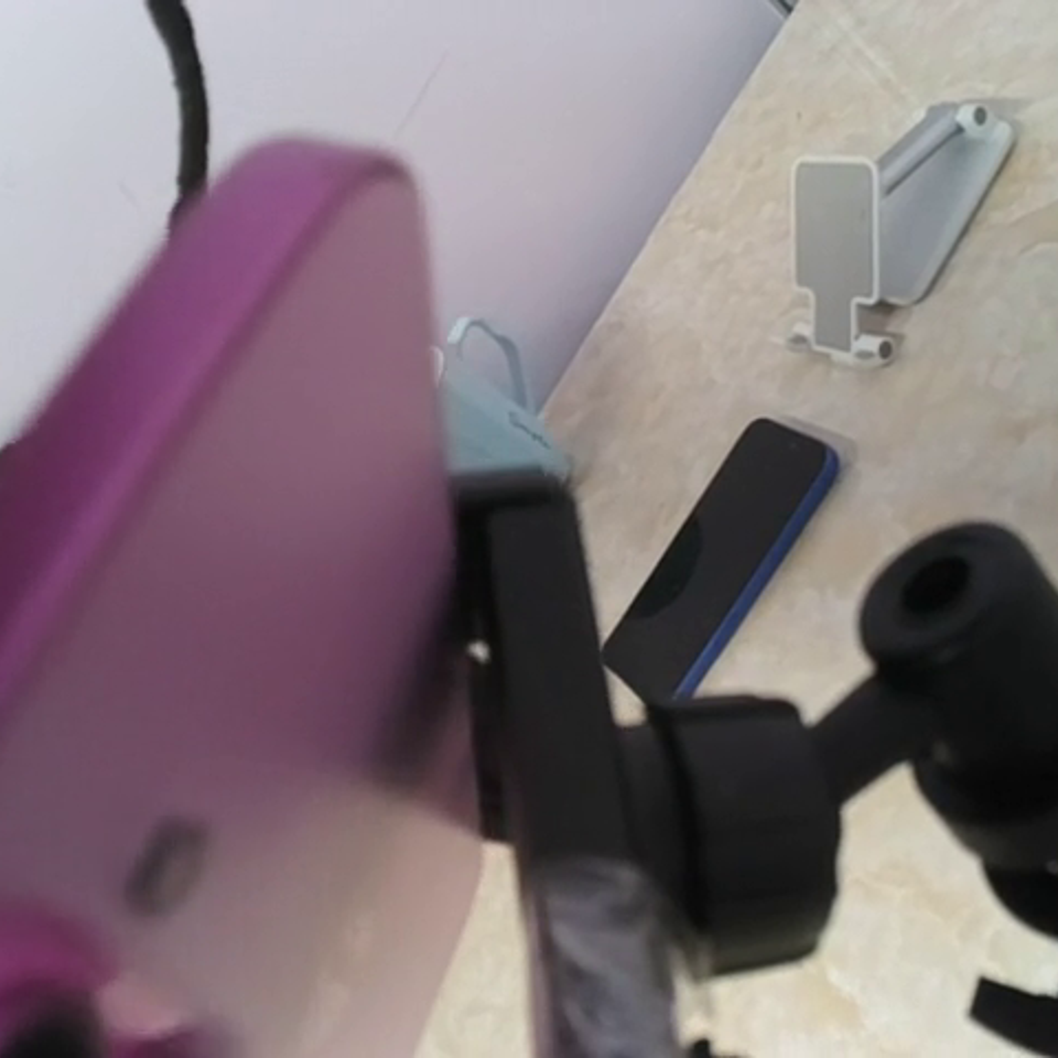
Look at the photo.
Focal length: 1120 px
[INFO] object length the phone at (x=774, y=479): 15 centimeters
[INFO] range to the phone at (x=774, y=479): 52 centimeters
